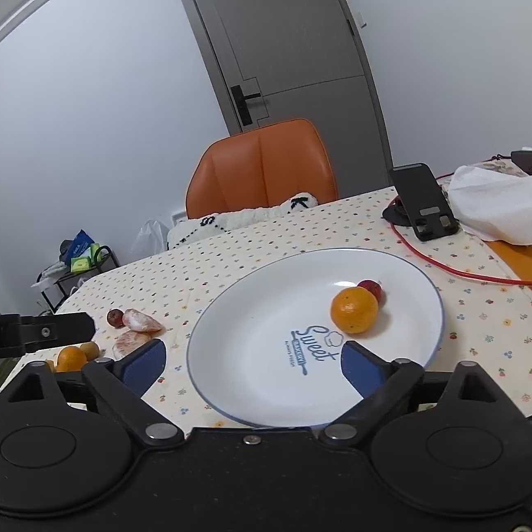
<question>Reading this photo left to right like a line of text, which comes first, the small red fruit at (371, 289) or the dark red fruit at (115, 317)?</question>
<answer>the dark red fruit</answer>
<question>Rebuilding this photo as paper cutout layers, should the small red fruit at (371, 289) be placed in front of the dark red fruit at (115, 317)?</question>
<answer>yes</answer>
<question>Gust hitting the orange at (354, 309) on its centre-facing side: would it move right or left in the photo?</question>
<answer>right</answer>
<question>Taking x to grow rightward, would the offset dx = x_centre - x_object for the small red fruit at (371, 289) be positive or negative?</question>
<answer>negative</answer>
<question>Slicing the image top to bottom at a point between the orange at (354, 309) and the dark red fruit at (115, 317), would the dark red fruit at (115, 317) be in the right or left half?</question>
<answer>left</answer>
